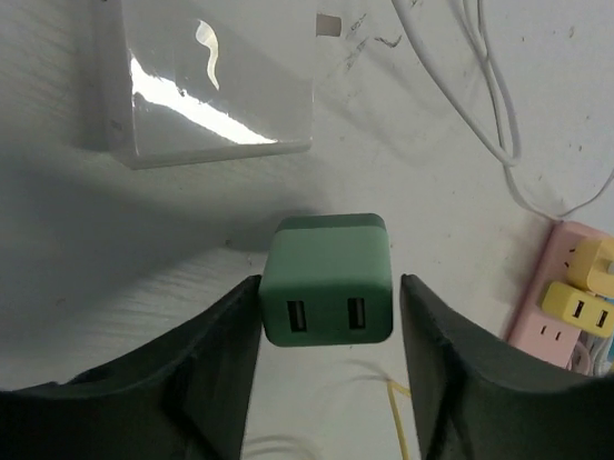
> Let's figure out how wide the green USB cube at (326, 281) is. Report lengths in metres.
0.037 metres
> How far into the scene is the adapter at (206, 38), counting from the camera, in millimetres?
110 millimetres
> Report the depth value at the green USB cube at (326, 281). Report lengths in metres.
0.119 metres
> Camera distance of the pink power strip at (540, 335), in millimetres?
350 millimetres
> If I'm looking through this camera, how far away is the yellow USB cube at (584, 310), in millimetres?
307 millimetres
